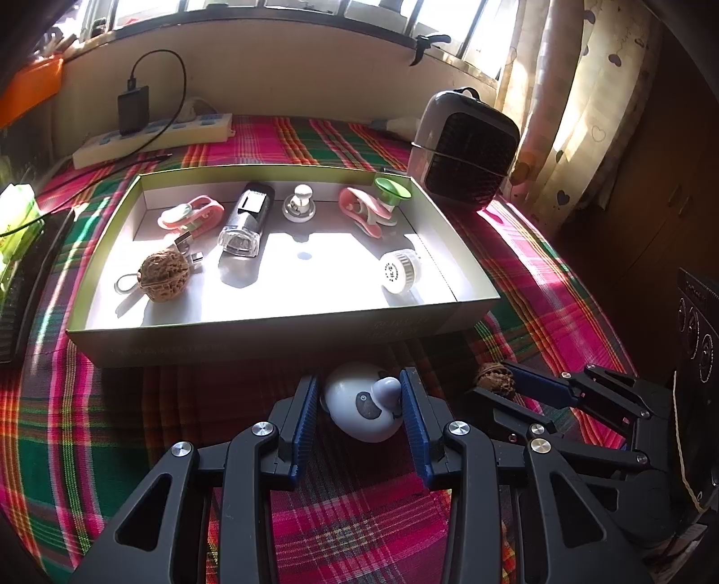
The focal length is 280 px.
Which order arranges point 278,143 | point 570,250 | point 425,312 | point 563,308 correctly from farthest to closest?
1. point 570,250
2. point 278,143
3. point 563,308
4. point 425,312

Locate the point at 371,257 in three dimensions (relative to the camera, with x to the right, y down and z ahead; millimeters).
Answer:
(9, -36, 203)

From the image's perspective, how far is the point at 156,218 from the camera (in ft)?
0.555

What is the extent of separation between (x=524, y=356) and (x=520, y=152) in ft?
1.292

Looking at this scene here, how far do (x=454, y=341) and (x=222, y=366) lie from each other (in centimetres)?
14.1

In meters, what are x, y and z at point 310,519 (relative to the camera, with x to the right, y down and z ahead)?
(-0.021, 0.092, 0.092)

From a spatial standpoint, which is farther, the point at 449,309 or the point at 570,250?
the point at 570,250

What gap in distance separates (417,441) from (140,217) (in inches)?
9.34

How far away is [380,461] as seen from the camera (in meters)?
0.117

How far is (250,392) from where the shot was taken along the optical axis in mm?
121

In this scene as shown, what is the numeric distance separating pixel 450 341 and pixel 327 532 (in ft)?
0.441

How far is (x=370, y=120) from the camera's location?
0.466 meters

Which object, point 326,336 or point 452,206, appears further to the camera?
point 452,206

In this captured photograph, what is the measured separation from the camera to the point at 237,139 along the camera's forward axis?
30.3 centimetres

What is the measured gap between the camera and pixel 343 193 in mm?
217

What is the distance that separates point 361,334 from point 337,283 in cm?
5.0

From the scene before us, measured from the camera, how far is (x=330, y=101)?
0.410 m

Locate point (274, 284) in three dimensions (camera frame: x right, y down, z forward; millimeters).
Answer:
(-52, -13, 164)

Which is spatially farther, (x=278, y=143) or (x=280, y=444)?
(x=278, y=143)

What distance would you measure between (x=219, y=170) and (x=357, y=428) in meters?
0.201

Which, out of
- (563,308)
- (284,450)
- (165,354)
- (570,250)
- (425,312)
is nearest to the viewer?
(284,450)

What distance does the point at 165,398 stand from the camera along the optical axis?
0.104 meters

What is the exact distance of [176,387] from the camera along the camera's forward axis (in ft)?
0.359
